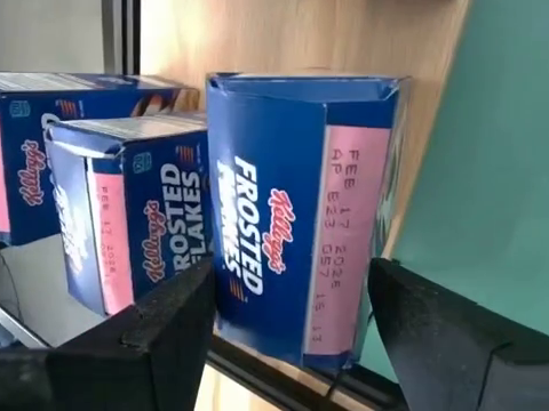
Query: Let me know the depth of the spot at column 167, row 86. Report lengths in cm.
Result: about 21.8 cm
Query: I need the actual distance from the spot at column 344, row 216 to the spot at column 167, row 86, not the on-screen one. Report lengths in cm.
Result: about 17.4 cm
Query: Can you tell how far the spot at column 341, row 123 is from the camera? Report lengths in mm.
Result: about 74 mm
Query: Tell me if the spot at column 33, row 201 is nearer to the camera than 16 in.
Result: yes
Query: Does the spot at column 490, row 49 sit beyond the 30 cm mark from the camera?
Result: no
